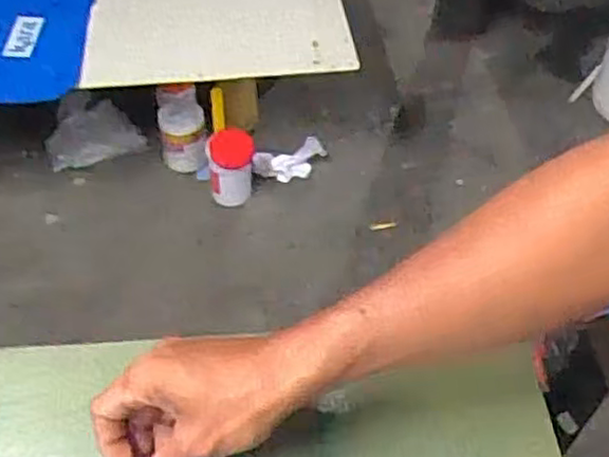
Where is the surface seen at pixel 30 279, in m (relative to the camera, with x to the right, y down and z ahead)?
(-0.556, 0.104, 1.493)

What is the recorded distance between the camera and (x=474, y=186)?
1.780m

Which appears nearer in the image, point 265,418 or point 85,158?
point 265,418

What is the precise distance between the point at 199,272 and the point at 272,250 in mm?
160

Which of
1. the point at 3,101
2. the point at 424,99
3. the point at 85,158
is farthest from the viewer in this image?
the point at 424,99

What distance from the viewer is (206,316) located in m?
1.543

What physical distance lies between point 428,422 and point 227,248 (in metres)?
1.084

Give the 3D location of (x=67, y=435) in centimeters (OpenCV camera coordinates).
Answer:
(-15.1, 13.2, 46.7)

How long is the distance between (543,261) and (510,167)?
1594 mm

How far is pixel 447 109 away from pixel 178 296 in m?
0.813

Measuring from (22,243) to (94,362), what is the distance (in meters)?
1.101

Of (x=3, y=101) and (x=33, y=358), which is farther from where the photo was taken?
(x=3, y=101)

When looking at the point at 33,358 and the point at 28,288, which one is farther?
the point at 28,288

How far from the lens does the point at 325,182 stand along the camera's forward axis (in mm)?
1735

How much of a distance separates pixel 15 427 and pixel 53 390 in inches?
1.24

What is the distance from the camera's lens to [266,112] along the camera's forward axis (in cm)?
155.0

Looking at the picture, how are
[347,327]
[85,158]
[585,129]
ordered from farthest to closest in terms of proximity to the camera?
[585,129] > [85,158] > [347,327]

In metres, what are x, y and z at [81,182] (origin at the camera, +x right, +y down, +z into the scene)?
(-0.475, -0.098, 1.573)

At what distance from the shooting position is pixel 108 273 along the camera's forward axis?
1.517 meters

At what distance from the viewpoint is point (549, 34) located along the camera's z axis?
2220 mm

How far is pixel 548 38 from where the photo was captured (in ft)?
7.261

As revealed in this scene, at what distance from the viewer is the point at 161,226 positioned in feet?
5.261

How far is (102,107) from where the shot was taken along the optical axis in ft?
4.898
